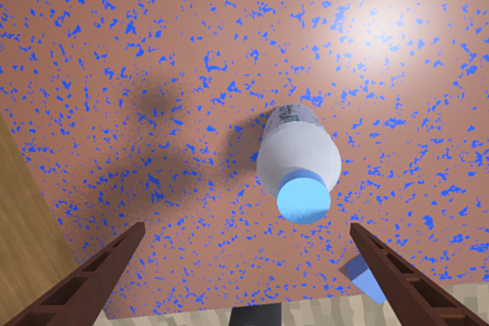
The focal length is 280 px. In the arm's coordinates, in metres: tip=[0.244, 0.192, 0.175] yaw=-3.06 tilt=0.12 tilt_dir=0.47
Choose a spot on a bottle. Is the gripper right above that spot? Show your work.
Bottle: at (298, 154)
Where the gripper would land: (259, 171)
Error right in the image ≈ 0.027 m
Error up in the image ≈ 0.022 m
Image right, in the arm's axes = (cos(yaw), sin(yaw)) = (cos(-3.06), sin(-3.06)) = (-0.997, -0.082)
Image up, in the arm's axes = (-sin(yaw), cos(yaw)) = (0.082, -0.997)
Move = error right · image right + error up · image up = 0.027 · (-0.997, -0.082) + 0.022 · (0.082, -0.997) = (-0.025, -0.024) m
New position = tip + move = (0.244, 0.192) + (-0.025, -0.024) = (0.219, 0.168) m
Distance to move = √((-0.025)² + (-0.024)²) = 0.035 m
Lined up (within 0.02 m)? 0.035 ≥ 0.02, so no
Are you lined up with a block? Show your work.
Block: at (364, 279)
Where the gripper would land: (259, 171)
Error right in the image ≈ 0.129 m
Error up in the image ≈ -0.181 m
Image right, in the arm's axes = (cos(yaw), sin(yaw)) = (cos(-3.06), sin(-3.06)) = (-0.997, -0.082)
Image up, in the arm's axes = (-sin(yaw), cos(yaw)) = (0.082, -0.997)
Move = error right · image right + error up · image up = 0.129 · (-0.997, -0.082) + (-0.181) · (0.082, -0.997) = (-0.143, 0.170) m
New position = tip + move = (0.244, 0.192) + (-0.143, 0.170) = (0.101, 0.362) m
Distance to move = √((-0.143)² + 0.170²) = 0.222 m
Lined up (within 0.02 m)? 0.222 ≥ 0.02, so no
